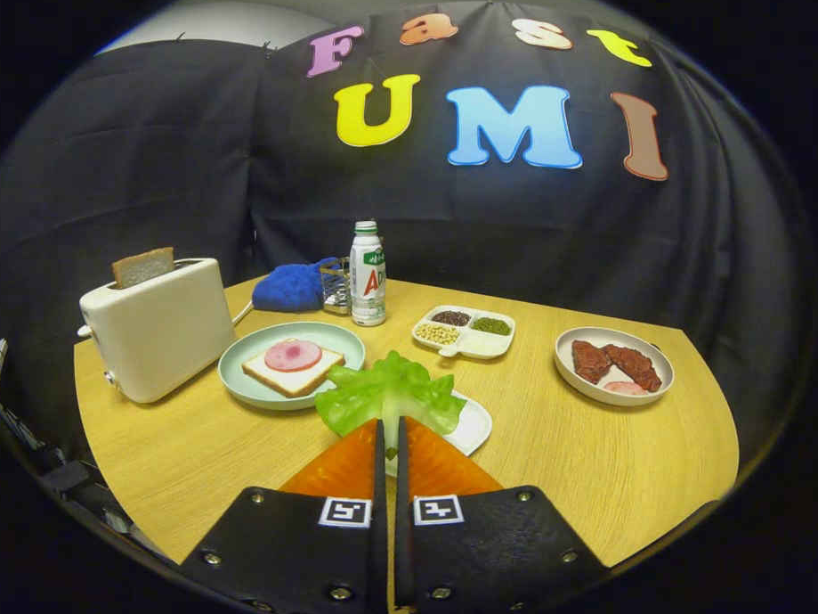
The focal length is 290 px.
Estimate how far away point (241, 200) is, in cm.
103.3
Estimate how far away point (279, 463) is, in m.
0.229
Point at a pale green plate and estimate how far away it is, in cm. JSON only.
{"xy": [243, 366], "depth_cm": 35.9}
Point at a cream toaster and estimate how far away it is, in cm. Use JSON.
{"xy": [161, 330], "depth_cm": 28.2}
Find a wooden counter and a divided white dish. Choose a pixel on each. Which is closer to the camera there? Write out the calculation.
Wooden counter: at (598, 474), depth ≈ 18.2 cm
Divided white dish: at (470, 344), depth ≈ 43.2 cm
Compare the depths: 18.2 < 43.2
Closer to the camera: wooden counter
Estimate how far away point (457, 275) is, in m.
0.799
